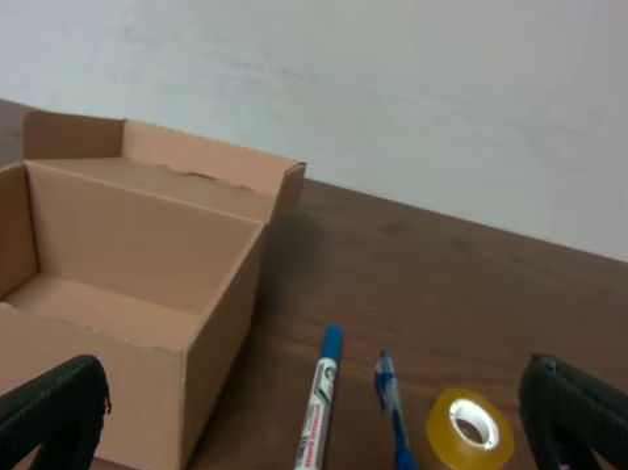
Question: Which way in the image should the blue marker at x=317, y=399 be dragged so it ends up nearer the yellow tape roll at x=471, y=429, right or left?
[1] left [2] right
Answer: 2

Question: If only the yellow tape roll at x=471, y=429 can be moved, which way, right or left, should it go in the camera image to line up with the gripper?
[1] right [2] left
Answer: 2

